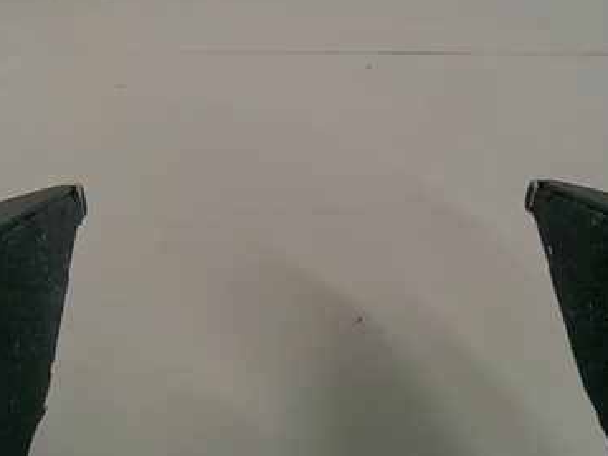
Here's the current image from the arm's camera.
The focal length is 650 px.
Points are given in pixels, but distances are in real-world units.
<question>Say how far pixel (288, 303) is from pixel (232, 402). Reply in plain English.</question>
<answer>Roughly 3.2 cm.</answer>
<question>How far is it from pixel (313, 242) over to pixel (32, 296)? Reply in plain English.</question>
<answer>Approximately 10.2 cm.</answer>
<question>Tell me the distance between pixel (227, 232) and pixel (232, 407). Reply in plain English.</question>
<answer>I'd say 6.0 cm.</answer>
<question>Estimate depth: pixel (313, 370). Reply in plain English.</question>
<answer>14.2 cm or so.</answer>
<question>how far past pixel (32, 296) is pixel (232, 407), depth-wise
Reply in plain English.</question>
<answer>The gap is 5.2 cm.</answer>
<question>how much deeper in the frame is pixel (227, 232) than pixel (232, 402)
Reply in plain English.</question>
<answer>It's 4.8 cm deeper.</answer>
